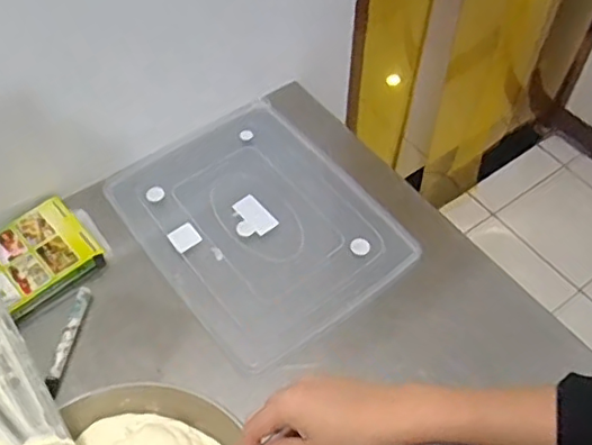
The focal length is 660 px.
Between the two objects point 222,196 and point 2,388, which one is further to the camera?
point 222,196

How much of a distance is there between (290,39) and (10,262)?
0.495 meters

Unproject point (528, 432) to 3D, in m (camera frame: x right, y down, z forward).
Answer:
(0.159, 0.143, 0.455)

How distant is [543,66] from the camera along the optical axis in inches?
73.90

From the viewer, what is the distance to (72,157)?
2.920 ft

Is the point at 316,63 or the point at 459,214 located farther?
the point at 459,214

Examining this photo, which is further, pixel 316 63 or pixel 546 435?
pixel 316 63

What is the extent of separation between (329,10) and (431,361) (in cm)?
51.7

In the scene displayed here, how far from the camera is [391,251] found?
86.9cm

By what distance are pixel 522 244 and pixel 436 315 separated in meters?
1.163

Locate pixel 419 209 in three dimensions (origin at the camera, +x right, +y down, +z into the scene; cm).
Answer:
(17.0, -1.8, 91.4)

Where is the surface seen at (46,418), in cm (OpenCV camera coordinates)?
(-19.4, 15.3, 51.6)

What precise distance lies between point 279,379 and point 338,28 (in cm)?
53.5

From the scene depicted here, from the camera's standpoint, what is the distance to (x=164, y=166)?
943 mm

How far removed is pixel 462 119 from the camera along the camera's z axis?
1.728m

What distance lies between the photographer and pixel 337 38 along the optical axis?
1019 mm

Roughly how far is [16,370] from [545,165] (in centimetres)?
203.0

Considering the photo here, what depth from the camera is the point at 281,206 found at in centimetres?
89.8

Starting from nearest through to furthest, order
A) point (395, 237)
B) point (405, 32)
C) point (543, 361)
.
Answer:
point (543, 361)
point (395, 237)
point (405, 32)

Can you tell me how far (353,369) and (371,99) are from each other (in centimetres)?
89.1

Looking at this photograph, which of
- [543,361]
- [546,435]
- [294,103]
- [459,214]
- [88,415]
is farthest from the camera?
[459,214]

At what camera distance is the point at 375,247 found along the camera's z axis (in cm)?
86.9

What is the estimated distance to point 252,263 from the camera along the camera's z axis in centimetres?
85.1
